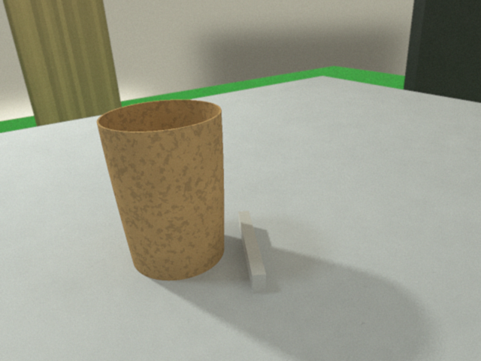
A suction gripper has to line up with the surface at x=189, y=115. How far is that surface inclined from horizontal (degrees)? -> 89 deg
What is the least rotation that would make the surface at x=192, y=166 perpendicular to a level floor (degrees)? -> 2 deg
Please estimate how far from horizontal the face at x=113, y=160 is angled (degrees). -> 88 deg
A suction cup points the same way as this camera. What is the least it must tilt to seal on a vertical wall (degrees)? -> 24 deg
